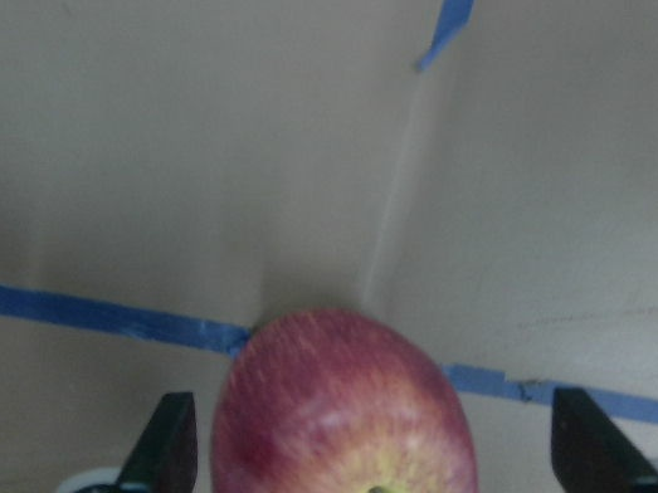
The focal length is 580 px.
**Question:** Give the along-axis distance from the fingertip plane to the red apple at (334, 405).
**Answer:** 0.025 m

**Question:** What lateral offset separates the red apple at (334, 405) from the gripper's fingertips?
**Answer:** Left 0.009 m

